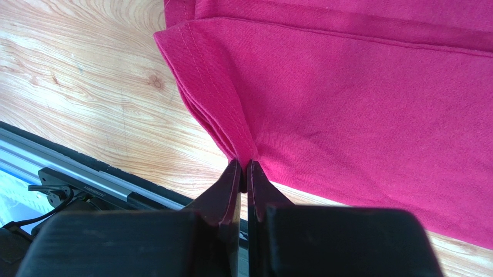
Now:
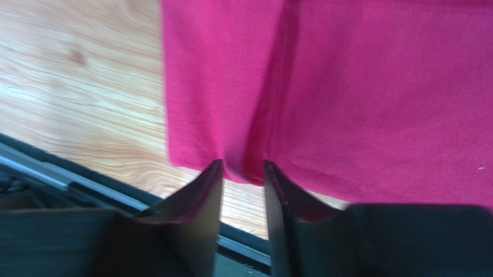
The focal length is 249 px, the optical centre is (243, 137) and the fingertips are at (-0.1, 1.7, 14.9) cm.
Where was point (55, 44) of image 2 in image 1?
[132, 68]
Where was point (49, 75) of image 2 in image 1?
[122, 97]
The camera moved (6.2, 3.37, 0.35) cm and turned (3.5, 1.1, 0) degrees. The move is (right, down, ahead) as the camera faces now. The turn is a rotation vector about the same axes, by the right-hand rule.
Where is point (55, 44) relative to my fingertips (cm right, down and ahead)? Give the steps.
In image 1: (132, 68)
Lens distortion: small
Without the rotation = (132, 68) rotated by (-3.5, -1.1, 0) degrees = (128, 84)
Shift in x = 128 - 55 = 73 px
Pixels from centre = 128 - 243 = -115 px
Depth = (focal length * move right - pixels from centre * move ahead) / shift = (249 * 6.2 - (-115) * 0.35) / 73 = (1543.8 - (-40.25)) / 73 = 1584.05 / 73 = 21.7 cm
Right of the camera ≈ -16.6 cm
Down from the camera ≈ -8.2 cm
Offset = (right, down, depth) - fingertips = (-16.6, -8.2, 21.7) - (-0.1, 1.7, 14.9) = (-16.5, -9.9, 6.8) cm
Between the fingers? no
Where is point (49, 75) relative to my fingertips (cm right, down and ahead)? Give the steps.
In image 1: (122, 97)
Lens distortion: small
Without the rotation = (122, 97) rotated by (-3.5, -1.1, 0) degrees = (117, 112)
Shift in x = 117 - 49 = 68 px
Pixels from centre = 117 - 243 = -126 px
Depth = (focal length * move right - pixels from centre * move ahead) / shift = (249 * 6.2 - (-126) * 0.35) / 68 = (1543.8 - (-44.1)) / 68 = 1587.9 / 68 = 23.4 cm
Right of the camera ≈ -18.5 cm
Down from the camera ≈ -5.9 cm
Offset = (right, down, depth) - fingertips = (-18.5, -5.9, 23.4) - (-0.1, 1.7, 14.9) = (-18.4, -7.6, 8.5) cm
Between the fingers? no
